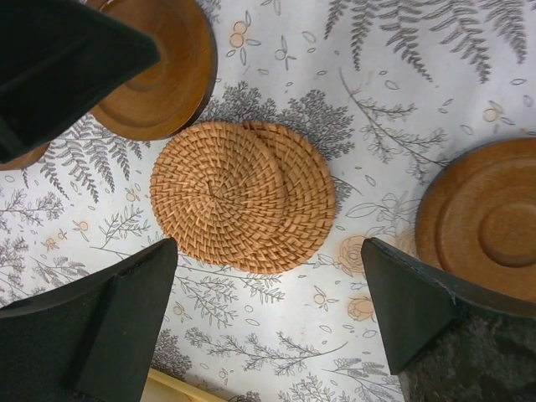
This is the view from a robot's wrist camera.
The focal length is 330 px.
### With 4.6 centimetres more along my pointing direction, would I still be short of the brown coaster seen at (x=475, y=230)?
No

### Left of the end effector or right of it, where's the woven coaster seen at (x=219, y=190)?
It's left for the woven coaster seen at (x=219, y=190).

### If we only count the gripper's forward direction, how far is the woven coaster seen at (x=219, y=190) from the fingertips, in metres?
Looks like 0.069 metres.

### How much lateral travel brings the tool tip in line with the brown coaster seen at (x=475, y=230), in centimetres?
Estimate: 12.2 centimetres to the right.

